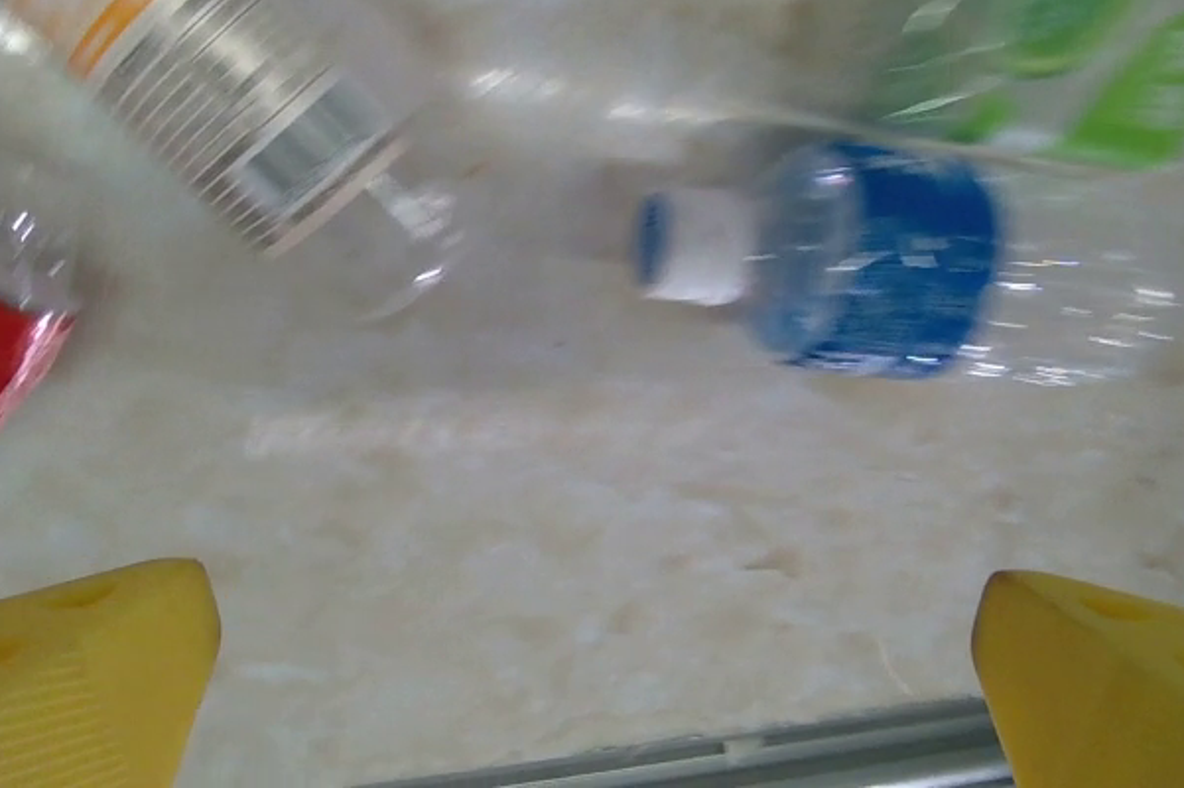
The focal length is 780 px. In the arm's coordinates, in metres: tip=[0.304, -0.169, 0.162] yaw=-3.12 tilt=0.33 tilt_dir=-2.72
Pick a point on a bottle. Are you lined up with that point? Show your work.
Bottle: pixel (871, 261)
Where the gripper would land: (443, 285)
Error right in the picture ~ 0.096 m
Error up in the picture ~ 0.016 m
Picture right, in the arm's axes = (cos(yaw), sin(yaw)) = (cos(-3.12), sin(-3.12)) = (-1.000, -0.022)
Picture up, in the arm's axes = (-sin(yaw), cos(yaw)) = (0.022, -1.000)
Move = error right * picture right + error up * picture up = 0.096 * (-1.000, -0.022) + 0.016 * (0.022, -1.000) = (-0.096, -0.018) m
Target = tip + move = (0.304, -0.169) + (-0.096, -0.018) = (0.208, -0.187) m
Length of the move = sqrt((-0.096)**2 + (-0.018)**2) = 0.098 m
Lined up (within 0.02 m)? 0.098 >= 0.02, so no
